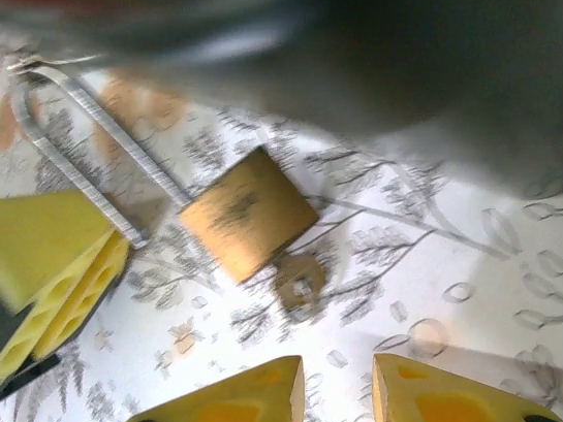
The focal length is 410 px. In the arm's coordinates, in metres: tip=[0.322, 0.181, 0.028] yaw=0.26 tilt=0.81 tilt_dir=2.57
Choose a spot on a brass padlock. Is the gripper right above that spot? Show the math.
Brass padlock: at (248, 212)
Spot straight below the gripper: (372, 362)
Error right in the picture ≈ -0.023 m
Error up in the picture ≈ 0.040 m
Picture right, in the arm's axes = (cos(yaw), sin(yaw)) = (cos(0.26), sin(0.26)) = (0.966, 0.257)
Picture up, in the arm's axes = (-sin(yaw), cos(yaw)) = (-0.257, 0.966)
Move = error right * picture right + error up * picture up = -0.023 * (0.966, 0.257) + 0.040 * (-0.257, 0.966) = (-0.032, 0.033) m
Target = tip + move = (0.322, 0.181) + (-0.032, 0.033) = (0.290, 0.214) m
Length of the move = sqrt((-0.032)^2 + 0.033^2) = 0.046 m
Lined up (within 0.02 m)? 0.046 >= 0.02, so no
